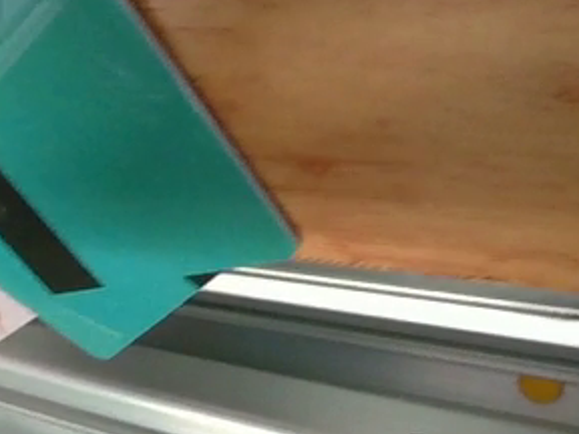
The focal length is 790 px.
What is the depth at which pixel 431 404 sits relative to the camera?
0.118 metres

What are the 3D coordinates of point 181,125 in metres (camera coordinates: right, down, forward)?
(-0.011, -0.010, 0.084)

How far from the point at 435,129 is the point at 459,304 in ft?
0.153

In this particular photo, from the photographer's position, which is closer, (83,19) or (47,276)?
(83,19)

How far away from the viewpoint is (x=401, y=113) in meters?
0.073

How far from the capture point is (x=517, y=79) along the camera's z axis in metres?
0.067

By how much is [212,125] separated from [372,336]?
55 mm

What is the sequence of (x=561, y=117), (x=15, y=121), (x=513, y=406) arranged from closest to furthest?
(x=561, y=117), (x=15, y=121), (x=513, y=406)

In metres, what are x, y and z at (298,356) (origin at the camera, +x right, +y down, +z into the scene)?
(0.001, 0.022, 0.128)

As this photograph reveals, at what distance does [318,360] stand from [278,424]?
0.039 ft

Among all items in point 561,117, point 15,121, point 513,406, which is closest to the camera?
point 561,117

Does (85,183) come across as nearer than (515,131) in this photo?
No

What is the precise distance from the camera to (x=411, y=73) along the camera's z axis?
0.070 metres

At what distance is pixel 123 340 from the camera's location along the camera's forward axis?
0.121 m

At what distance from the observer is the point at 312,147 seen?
80mm

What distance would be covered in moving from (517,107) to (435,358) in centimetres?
6.1

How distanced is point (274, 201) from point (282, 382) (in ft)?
0.157

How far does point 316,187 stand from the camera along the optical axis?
8.4 centimetres

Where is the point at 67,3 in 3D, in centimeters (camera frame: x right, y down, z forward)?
(-2.2, -2.2, 7.7)

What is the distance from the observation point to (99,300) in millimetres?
115

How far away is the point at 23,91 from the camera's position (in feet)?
0.290

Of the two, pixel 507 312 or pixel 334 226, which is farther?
pixel 507 312
